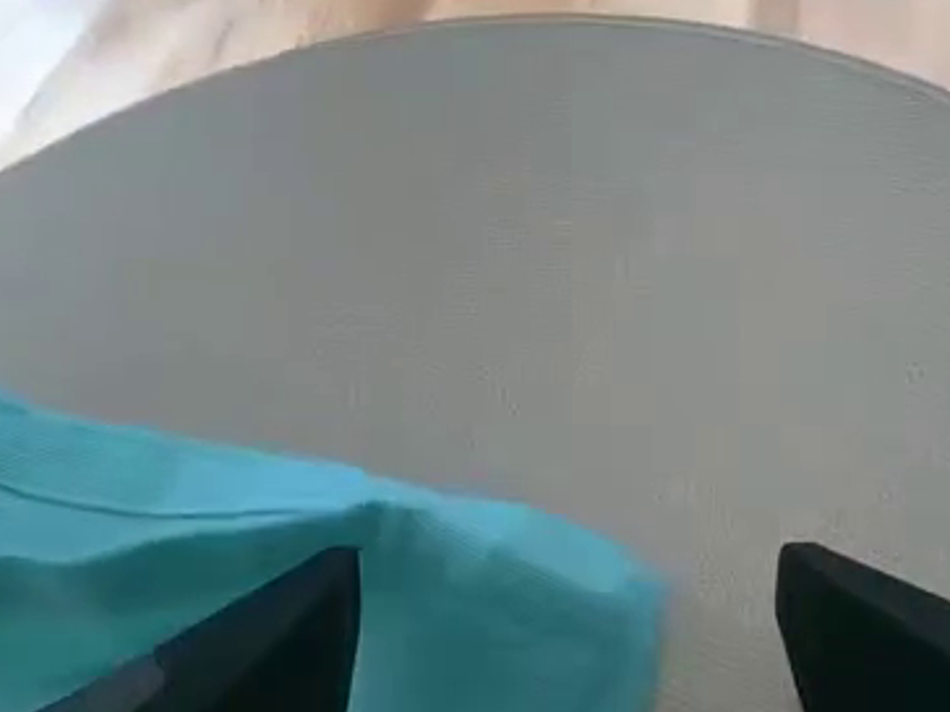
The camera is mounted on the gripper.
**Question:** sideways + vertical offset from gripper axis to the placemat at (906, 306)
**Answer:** right 6.2 centimeters, up 2.8 centimeters

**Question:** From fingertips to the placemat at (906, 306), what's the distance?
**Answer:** roughly 8.5 centimeters

